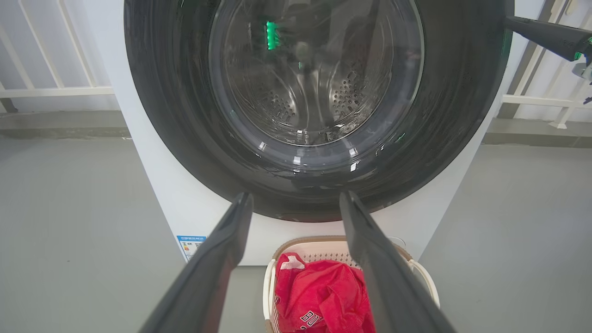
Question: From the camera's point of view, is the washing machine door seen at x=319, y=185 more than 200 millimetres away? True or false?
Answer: True

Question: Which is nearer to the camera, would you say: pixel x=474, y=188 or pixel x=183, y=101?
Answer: Pixel x=183, y=101

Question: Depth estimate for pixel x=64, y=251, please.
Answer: Around 607 millimetres

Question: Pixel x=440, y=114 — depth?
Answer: Around 310 millimetres

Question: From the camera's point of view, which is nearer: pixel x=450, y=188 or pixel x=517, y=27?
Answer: Pixel x=517, y=27

